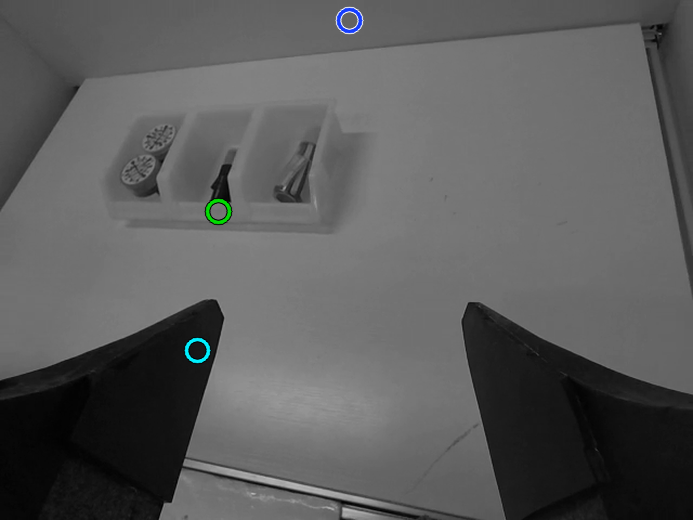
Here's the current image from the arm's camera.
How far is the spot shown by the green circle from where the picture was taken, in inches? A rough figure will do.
24 inches
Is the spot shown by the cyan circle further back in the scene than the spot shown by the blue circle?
no
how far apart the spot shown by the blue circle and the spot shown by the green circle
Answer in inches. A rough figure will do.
16 inches
